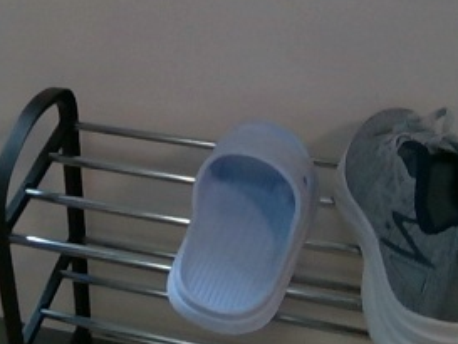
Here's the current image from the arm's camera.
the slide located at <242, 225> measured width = 9.0cm
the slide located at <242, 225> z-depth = 54.1cm
